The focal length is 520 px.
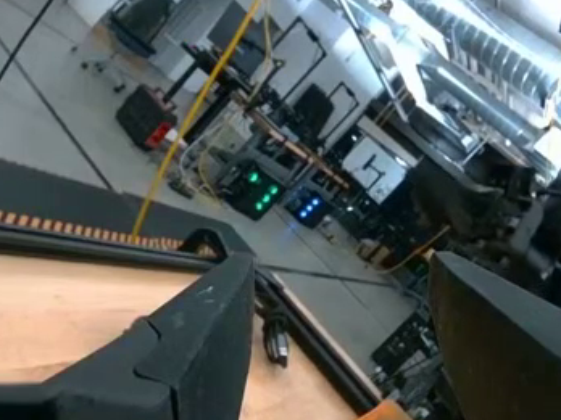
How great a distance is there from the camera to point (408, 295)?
17.948 feet

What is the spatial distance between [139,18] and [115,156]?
1.843 m

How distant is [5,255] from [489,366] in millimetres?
445

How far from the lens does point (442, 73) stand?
16.039ft

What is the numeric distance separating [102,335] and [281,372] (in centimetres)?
28.6

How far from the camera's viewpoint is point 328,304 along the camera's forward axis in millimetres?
4429

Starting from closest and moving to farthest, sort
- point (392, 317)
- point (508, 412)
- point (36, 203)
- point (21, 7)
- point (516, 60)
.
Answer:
point (508, 412), point (36, 203), point (516, 60), point (21, 7), point (392, 317)

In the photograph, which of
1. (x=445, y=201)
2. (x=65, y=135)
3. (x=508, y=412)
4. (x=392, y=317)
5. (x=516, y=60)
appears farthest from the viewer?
(x=392, y=317)

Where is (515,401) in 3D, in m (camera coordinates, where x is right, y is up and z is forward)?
(0.033, -0.027, 0.073)

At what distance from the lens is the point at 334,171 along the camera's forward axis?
514.5 cm

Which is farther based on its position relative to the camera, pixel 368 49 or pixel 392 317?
pixel 392 317

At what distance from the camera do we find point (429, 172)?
1.806ft

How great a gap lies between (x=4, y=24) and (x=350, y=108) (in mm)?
3093

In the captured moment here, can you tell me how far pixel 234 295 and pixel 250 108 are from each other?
4.782 m

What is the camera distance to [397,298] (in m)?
5.292

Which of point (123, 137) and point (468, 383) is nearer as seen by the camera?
point (468, 383)

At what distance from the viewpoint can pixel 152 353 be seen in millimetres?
65

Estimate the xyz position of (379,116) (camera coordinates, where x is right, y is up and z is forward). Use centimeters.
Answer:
(98.2, 92.7, 513.1)

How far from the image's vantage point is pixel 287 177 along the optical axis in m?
4.926

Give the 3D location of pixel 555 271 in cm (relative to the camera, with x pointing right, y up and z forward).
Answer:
(31.8, -7.1, 59.7)

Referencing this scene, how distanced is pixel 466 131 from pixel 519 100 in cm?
57.7

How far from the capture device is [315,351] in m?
0.794

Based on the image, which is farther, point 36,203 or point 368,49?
point 368,49
